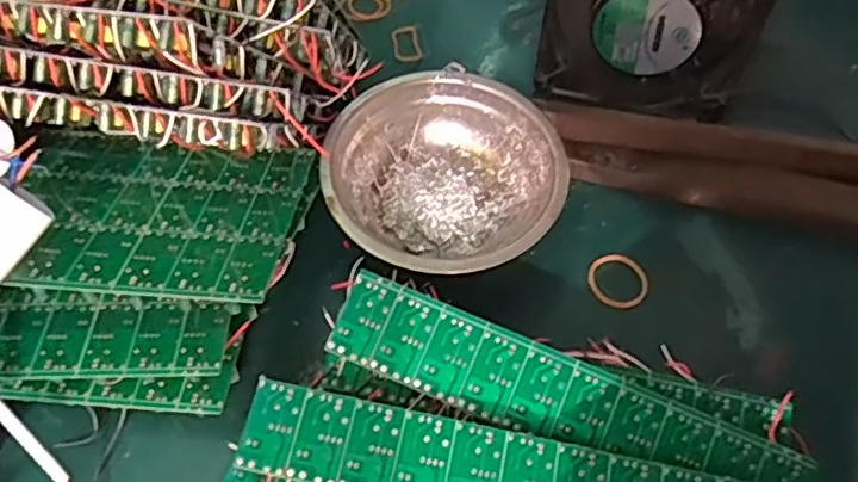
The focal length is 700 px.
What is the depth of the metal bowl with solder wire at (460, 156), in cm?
38.7
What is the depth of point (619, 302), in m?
0.377
